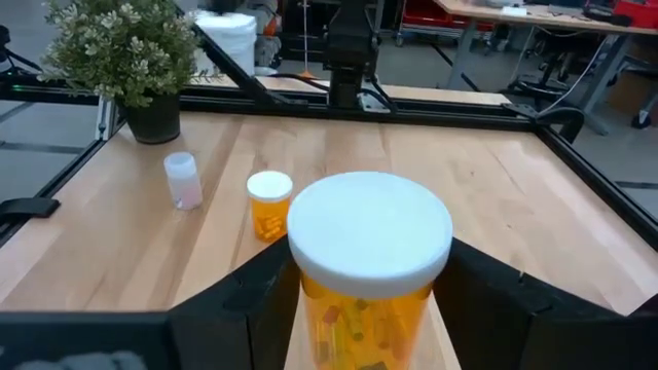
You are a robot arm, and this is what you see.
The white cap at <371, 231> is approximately 4.2 centimeters in width.
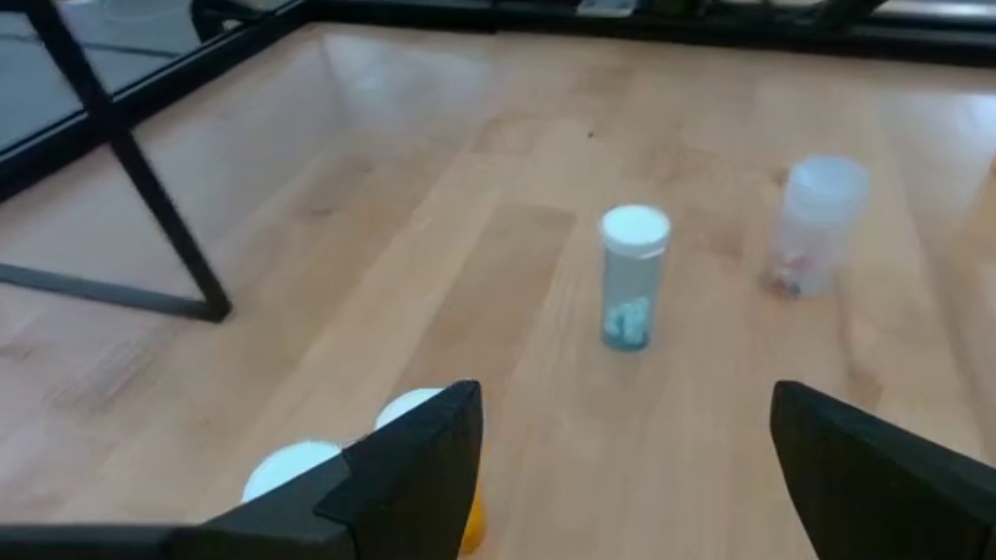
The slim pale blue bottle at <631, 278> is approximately 2.2 centimeters in width.
